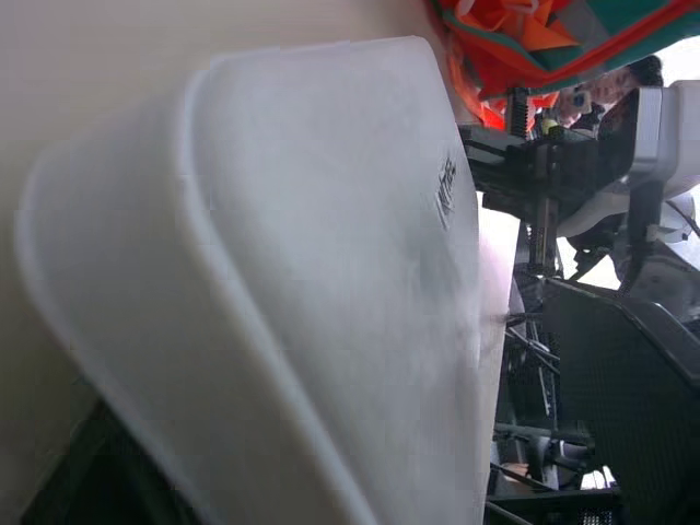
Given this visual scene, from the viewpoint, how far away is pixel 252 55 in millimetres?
65

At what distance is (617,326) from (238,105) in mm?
69

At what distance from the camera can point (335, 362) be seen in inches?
2.59

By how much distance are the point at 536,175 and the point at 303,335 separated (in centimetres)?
21.5

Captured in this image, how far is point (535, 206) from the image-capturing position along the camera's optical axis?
0.788ft

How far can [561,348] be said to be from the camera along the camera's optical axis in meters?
0.086

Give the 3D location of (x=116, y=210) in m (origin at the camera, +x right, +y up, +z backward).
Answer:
(-0.030, 0.007, -0.056)

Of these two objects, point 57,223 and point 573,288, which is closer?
point 57,223

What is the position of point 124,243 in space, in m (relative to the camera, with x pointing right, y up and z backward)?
(-0.029, 0.003, -0.055)

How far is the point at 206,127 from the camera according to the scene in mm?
55

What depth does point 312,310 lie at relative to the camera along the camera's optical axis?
6.3 cm

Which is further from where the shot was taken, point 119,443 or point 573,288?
point 573,288

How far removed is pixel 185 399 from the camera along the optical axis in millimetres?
60

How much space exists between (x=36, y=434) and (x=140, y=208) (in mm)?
39

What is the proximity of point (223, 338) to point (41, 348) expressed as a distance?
3.0 cm

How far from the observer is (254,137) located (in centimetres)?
6.1

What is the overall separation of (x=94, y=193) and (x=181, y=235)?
0.051 ft

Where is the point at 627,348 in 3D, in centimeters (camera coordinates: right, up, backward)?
(4.4, -1.3, -6.8)

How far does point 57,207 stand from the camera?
6.0 centimetres

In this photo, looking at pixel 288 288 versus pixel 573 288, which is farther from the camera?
pixel 573 288

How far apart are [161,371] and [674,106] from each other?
0.208 m
